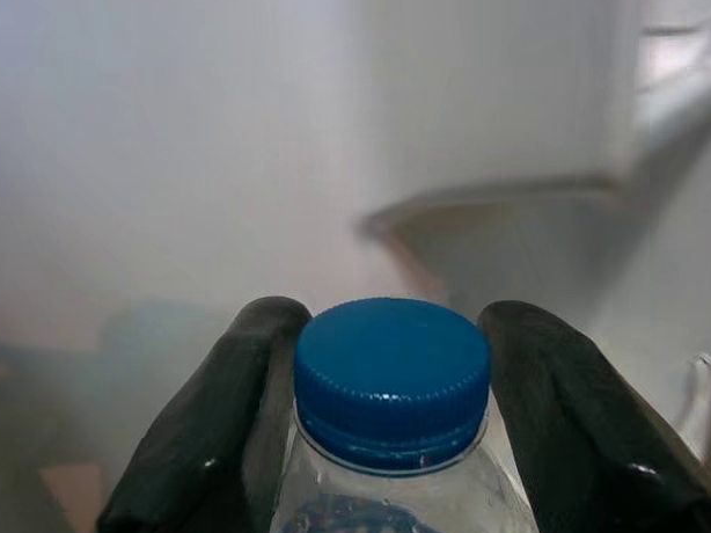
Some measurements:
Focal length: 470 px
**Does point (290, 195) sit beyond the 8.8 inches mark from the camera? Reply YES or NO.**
NO.

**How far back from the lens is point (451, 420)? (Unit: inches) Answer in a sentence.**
From the viewpoint of this photo, point (451, 420) is 2.6 inches away.

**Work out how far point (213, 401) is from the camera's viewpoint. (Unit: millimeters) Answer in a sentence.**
The distance between the lens and point (213, 401) is 64 millimeters.

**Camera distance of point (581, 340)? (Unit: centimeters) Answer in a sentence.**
Looking through the camera, point (581, 340) is about 7.7 centimeters away.

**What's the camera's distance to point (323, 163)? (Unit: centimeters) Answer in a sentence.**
Looking through the camera, point (323, 163) is about 15.0 centimeters away.

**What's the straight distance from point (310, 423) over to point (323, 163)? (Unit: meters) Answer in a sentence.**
The real-world distance between point (310, 423) and point (323, 163) is approximately 0.097 meters.

